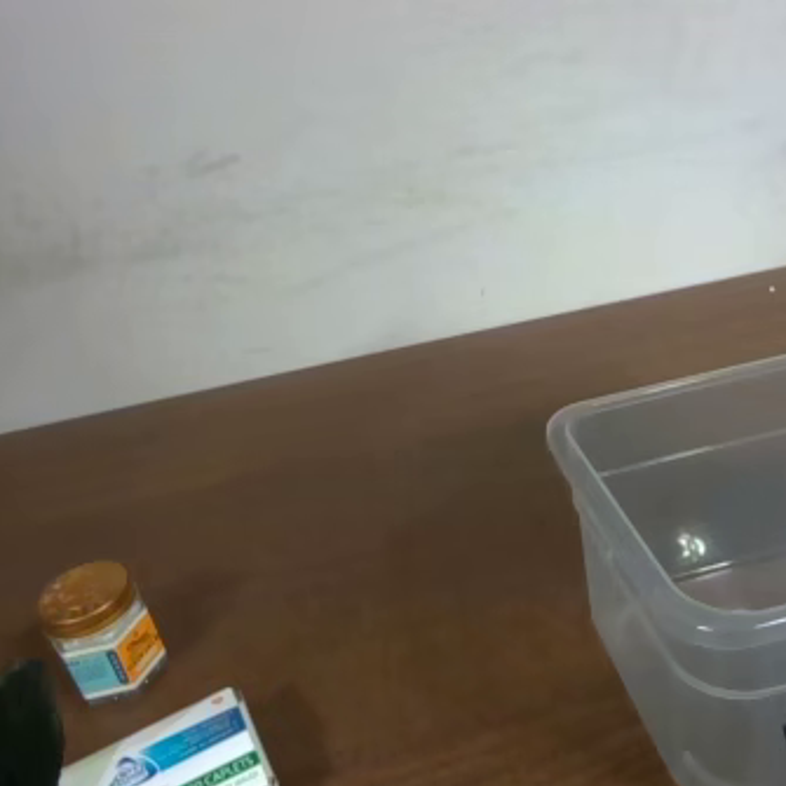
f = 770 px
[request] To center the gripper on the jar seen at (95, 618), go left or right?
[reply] left
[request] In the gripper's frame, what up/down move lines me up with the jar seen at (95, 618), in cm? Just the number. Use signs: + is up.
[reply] -13.8
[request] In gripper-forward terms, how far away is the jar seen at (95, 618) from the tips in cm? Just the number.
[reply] 17.5
